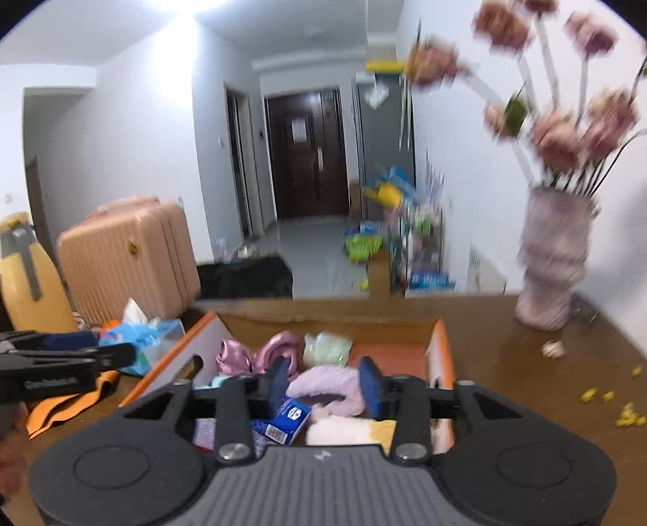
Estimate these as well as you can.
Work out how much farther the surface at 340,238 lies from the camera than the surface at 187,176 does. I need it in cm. roughly 126.2 cm
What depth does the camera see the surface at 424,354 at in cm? roughly 37.1 cm
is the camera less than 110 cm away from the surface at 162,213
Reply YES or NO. YES
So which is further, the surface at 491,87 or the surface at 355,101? the surface at 355,101
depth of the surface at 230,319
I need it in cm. roughly 44.5 cm
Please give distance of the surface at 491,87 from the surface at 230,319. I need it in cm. roughly 121.7 cm
